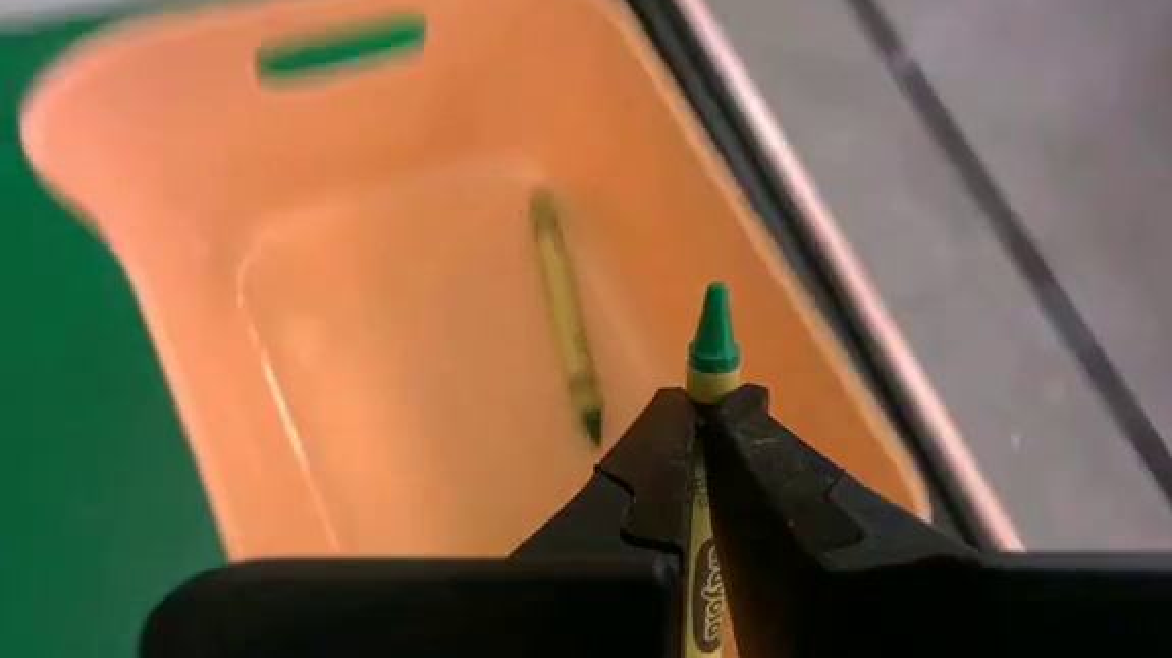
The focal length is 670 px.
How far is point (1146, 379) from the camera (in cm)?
139.5
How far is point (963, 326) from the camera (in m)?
1.337
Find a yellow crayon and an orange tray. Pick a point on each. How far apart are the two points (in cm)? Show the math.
Yellow crayon: pixel (555, 263), depth: about 23.3 cm
Orange tray: pixel (306, 204), depth: about 22.1 cm
Gap in the image plane: about 8.3 cm
Depth gap = 23.3 - 22.1 = 1.2 cm
Straight-line distance = sqrt(gap in the image plane^2 + depth gap^2) = sqrt(8.3^2 + 1.2^2) = 8.4 cm
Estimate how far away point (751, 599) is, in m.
0.081
